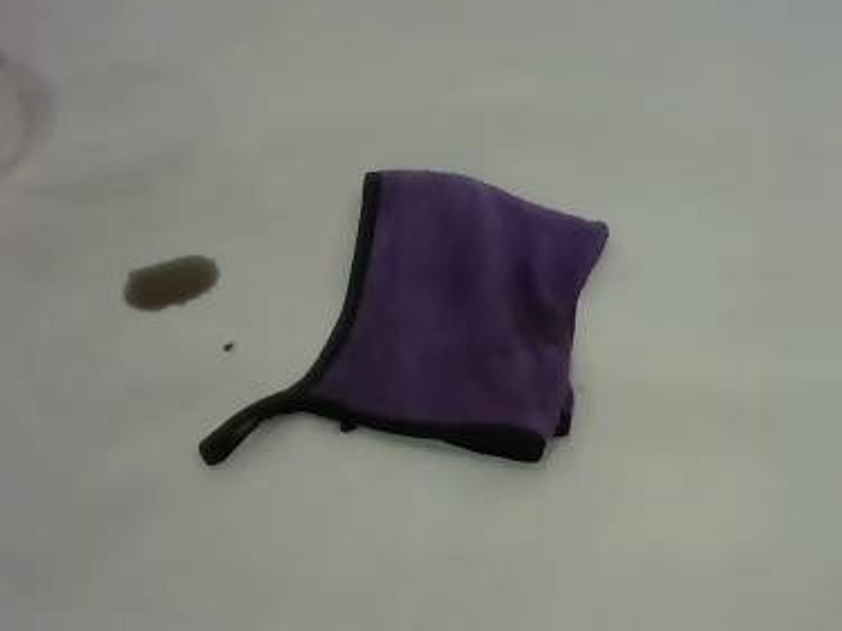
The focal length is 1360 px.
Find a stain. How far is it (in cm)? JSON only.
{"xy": [157, 287], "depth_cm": 59.4}
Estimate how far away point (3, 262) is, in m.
0.604
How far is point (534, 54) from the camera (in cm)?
65.5
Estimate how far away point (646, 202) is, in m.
0.605
